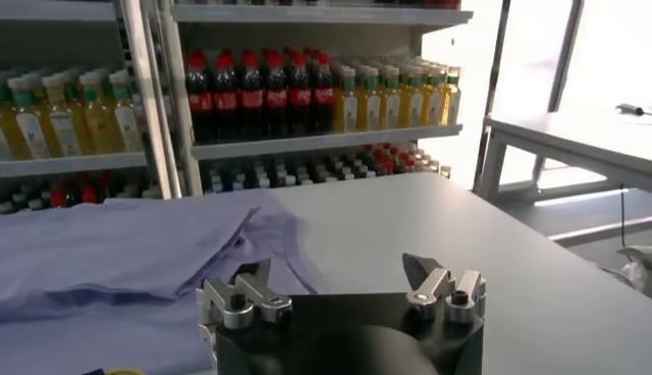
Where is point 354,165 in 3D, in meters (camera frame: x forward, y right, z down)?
(1.223, 0.086, -0.094)

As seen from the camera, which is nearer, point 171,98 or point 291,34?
point 171,98

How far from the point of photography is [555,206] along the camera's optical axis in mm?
2250

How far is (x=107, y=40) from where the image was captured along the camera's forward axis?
108.9 centimetres

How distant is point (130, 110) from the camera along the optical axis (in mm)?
874

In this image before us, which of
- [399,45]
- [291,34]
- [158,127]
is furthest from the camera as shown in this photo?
[399,45]

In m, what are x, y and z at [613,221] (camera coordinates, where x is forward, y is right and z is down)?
(2.054, 1.742, 0.185)

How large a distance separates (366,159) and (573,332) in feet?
3.403

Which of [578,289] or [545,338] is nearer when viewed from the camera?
[545,338]

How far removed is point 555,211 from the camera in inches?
86.16

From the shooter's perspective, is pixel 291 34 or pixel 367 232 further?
pixel 291 34

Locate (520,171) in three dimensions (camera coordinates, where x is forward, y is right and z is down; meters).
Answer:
(2.269, 1.284, -0.134)

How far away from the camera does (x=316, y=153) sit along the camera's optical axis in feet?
4.268

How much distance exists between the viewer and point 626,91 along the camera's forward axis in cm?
218.5

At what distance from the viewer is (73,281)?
0.301m

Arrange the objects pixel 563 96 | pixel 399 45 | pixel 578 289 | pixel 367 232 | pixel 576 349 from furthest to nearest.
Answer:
pixel 563 96 → pixel 399 45 → pixel 367 232 → pixel 578 289 → pixel 576 349

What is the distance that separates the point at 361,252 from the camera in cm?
34.3

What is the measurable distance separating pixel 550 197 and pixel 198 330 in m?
2.690

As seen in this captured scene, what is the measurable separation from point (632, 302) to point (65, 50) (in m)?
1.448

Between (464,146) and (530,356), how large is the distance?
70.64 inches

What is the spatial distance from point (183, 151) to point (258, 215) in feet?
2.053

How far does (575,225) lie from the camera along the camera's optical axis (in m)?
2.006

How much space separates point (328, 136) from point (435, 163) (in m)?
0.451
